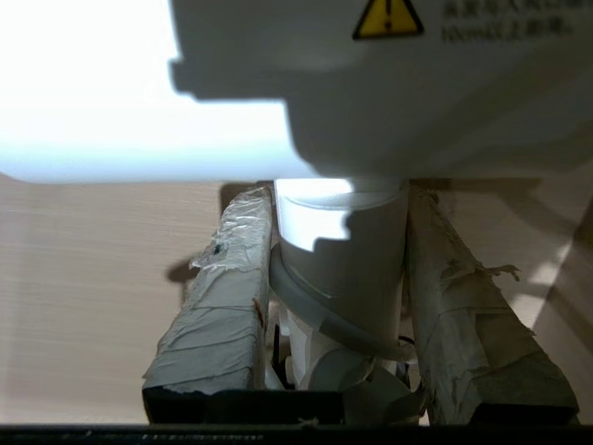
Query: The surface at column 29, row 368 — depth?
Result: About 20 cm
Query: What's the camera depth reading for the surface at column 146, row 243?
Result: About 17 cm
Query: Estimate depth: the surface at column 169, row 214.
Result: About 16 cm
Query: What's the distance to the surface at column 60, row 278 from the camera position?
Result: About 17 cm
